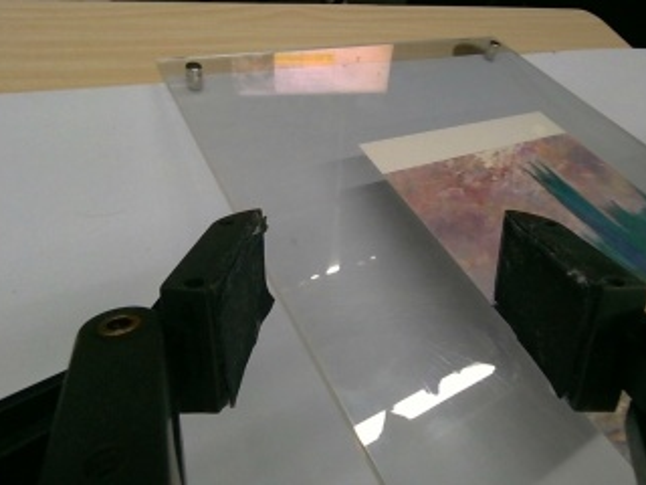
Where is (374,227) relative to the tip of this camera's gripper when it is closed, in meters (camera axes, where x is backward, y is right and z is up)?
(-0.103, 0.008, 0.009)

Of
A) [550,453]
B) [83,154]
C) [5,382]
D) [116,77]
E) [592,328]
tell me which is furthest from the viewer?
[116,77]

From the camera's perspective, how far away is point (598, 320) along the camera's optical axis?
71 millimetres

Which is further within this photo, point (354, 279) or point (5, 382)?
point (354, 279)

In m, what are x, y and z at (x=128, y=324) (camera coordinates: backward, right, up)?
(-0.074, -0.032, -0.013)

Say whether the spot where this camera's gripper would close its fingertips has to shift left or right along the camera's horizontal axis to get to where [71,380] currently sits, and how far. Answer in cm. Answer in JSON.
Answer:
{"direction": "left", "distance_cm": 5.2}

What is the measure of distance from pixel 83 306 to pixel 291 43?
226 millimetres

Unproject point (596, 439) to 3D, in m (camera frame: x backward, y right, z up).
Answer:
(-0.179, 0.118, -0.085)

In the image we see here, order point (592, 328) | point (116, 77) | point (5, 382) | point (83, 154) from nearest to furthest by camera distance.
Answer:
point (592, 328) → point (5, 382) → point (83, 154) → point (116, 77)

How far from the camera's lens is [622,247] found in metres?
0.181

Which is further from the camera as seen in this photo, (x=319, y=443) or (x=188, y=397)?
(x=319, y=443)

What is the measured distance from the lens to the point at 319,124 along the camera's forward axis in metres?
0.243

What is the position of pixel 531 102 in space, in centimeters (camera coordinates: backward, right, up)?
(-29.4, 14.5, 9.7)

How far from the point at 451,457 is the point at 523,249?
0.354 feet

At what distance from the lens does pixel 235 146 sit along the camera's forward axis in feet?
0.719

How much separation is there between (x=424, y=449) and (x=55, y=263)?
0.505ft

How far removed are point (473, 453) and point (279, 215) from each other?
128mm

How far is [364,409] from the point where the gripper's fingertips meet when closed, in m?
0.082

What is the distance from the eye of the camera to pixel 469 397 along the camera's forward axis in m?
0.178

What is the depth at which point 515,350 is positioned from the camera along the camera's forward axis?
0.194m

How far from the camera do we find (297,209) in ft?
0.683

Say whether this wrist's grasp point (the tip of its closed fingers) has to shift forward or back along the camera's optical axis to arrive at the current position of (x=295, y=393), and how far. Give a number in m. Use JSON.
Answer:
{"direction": "forward", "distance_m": 0.053}

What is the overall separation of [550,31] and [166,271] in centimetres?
44.4

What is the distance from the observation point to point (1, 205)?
0.175m

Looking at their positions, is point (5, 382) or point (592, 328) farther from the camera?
point (5, 382)

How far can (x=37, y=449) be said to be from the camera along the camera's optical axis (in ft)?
0.211
